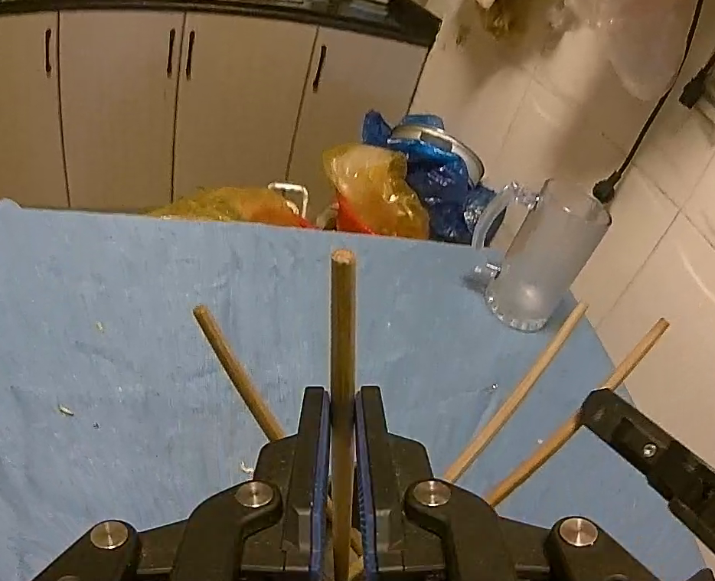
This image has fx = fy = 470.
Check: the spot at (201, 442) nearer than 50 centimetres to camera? yes
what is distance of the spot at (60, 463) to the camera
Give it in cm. 27.3 centimetres
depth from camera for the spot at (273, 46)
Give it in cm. 118.1 centimetres
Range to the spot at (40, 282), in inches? 14.8 inches
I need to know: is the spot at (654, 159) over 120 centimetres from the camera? no
